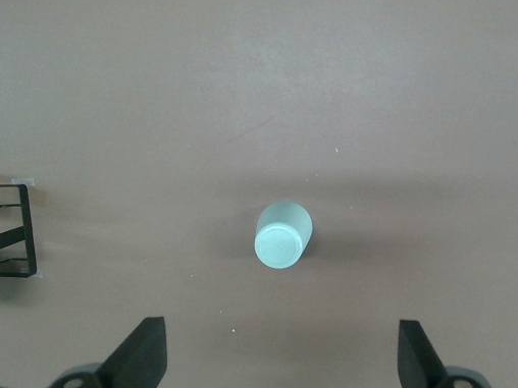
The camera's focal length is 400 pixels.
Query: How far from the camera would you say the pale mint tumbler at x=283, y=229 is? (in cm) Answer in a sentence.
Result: The pale mint tumbler at x=283, y=229 appears at a camera distance of 45.3 centimeters.
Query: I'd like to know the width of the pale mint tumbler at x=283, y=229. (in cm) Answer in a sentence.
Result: Side to side, the width of the pale mint tumbler at x=283, y=229 is about 6.5 centimeters.
